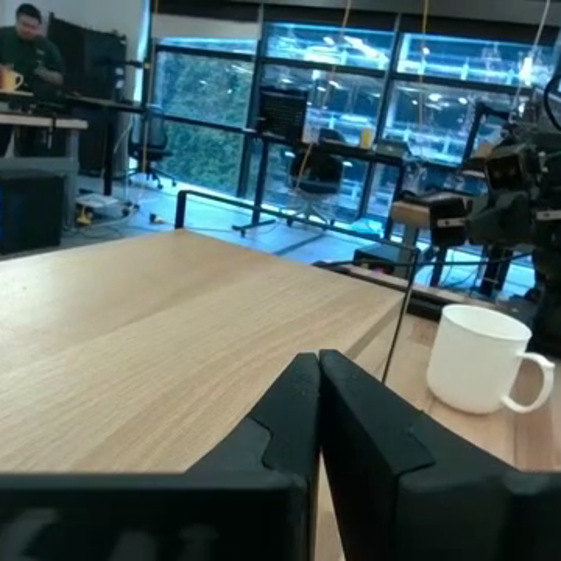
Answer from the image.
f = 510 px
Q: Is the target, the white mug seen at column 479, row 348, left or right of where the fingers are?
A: right
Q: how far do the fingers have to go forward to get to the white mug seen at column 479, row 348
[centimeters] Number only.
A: 34.0
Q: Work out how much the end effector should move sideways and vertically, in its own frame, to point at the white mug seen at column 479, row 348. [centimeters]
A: right by 19.2, down by 16.7
